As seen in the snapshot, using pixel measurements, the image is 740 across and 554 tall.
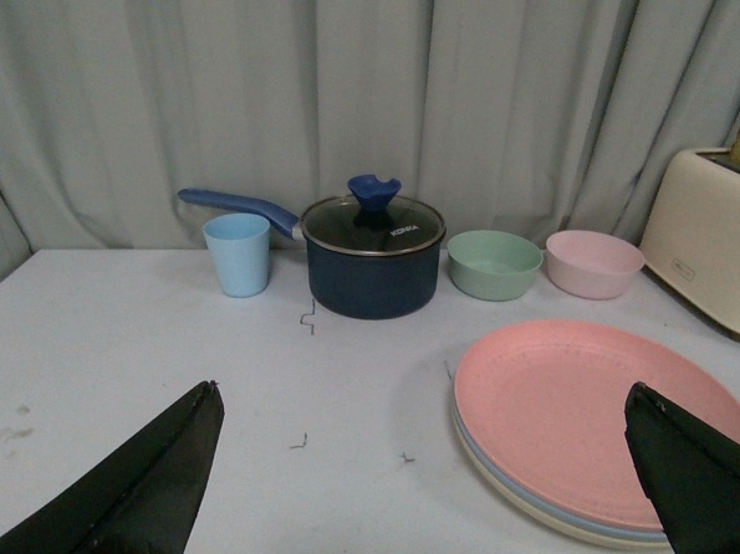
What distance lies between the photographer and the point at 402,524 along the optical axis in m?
0.348

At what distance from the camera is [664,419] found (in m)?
0.088

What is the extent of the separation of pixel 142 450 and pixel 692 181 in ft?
2.240

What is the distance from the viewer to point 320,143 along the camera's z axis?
1.966 ft

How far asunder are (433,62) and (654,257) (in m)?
0.390

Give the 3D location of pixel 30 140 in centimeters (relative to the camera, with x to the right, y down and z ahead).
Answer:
(-40.0, -16.0, 57.8)

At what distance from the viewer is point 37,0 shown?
0.514 metres

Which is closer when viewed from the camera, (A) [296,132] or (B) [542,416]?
(B) [542,416]

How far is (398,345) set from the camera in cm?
52.9

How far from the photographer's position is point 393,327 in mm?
560

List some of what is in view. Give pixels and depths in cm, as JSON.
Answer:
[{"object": "pink plate", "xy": [581, 411], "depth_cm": 43.1}]

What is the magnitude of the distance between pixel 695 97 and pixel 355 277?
0.467 metres

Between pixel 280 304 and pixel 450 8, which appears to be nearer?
pixel 450 8

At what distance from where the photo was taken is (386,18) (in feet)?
1.714

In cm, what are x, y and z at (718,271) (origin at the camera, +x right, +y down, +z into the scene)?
(39.3, -0.6, 55.7)

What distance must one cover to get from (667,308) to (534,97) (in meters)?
0.304

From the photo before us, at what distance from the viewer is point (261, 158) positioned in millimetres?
611

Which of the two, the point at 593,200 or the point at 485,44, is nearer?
the point at 485,44
